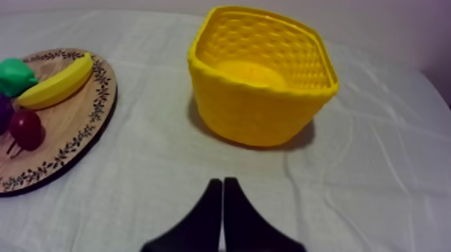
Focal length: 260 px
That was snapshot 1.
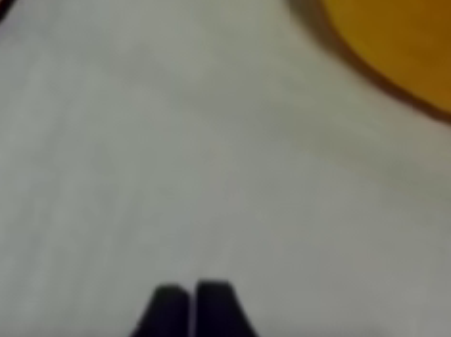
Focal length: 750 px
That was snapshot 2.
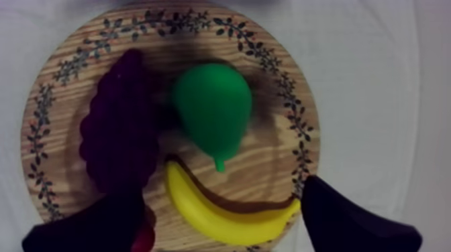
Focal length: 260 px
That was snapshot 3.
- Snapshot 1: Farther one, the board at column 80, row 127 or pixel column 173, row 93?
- pixel column 173, row 93
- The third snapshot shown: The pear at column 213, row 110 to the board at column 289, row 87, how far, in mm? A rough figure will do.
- 91 millimeters
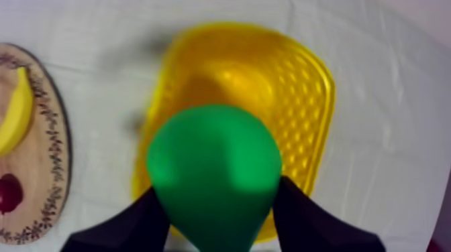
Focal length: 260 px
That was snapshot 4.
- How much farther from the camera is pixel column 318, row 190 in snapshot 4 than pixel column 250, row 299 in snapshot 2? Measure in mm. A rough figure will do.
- 92 millimeters
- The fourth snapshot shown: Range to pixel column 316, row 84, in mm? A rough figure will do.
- 272 millimeters
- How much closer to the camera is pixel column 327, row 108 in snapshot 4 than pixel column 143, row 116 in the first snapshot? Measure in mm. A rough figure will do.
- 77 millimeters
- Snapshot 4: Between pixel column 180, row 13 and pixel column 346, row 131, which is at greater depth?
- pixel column 346, row 131
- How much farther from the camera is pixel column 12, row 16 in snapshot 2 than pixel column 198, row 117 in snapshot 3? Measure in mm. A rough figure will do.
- 115 millimeters
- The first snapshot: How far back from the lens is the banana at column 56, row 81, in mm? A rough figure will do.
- 307 millimeters
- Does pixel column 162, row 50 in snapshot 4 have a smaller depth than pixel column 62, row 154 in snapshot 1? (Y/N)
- N
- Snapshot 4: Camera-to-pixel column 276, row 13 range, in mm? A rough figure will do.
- 342 millimeters
